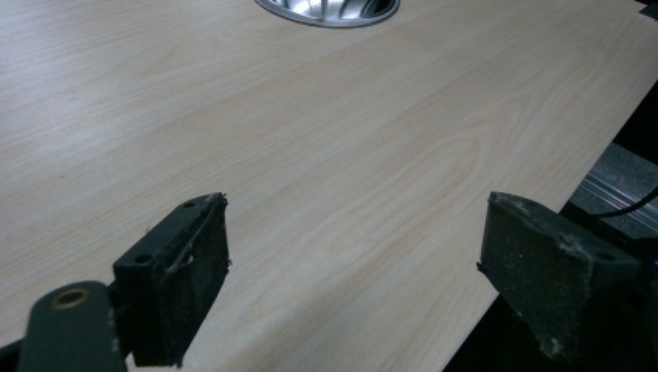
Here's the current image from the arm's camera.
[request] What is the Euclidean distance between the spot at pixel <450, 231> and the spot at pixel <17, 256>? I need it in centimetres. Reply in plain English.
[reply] 19.4 cm
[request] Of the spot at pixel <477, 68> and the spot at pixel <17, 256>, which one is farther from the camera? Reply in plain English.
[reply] Farther: the spot at pixel <477, 68>
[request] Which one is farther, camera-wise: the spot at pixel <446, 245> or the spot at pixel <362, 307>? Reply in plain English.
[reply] Farther: the spot at pixel <446, 245>
